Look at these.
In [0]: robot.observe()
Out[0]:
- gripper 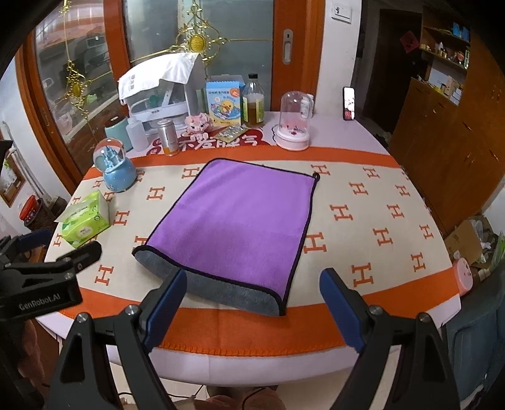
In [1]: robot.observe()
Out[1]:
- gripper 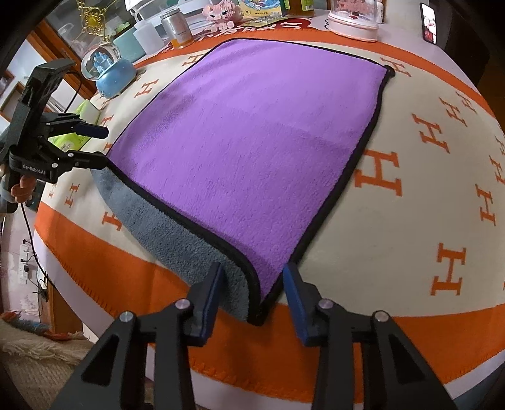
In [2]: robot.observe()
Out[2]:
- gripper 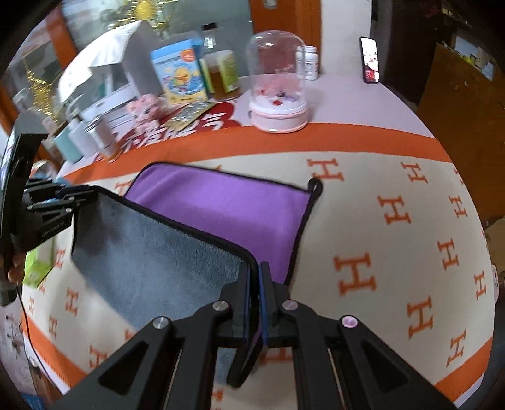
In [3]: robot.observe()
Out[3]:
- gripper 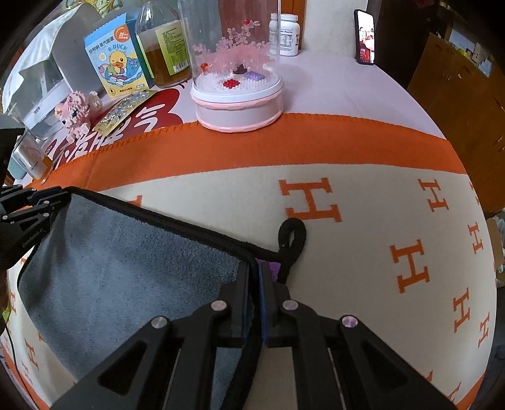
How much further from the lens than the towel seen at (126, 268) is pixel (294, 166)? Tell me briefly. Estimated 43 mm.
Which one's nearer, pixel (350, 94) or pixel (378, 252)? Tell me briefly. Pixel (378, 252), by the look of it.
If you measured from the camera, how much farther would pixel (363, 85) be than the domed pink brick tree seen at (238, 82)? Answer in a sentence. The gap is 97 mm.
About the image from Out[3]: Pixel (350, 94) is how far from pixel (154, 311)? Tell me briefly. About 365 mm.
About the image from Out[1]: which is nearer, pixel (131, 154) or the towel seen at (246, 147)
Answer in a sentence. That would be the towel seen at (246, 147).
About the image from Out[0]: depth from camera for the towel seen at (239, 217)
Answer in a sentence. I'd say 393 mm.
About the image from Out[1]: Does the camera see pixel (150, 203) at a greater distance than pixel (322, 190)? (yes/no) Yes
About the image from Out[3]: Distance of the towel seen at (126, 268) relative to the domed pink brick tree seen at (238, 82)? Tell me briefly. About 197 mm.
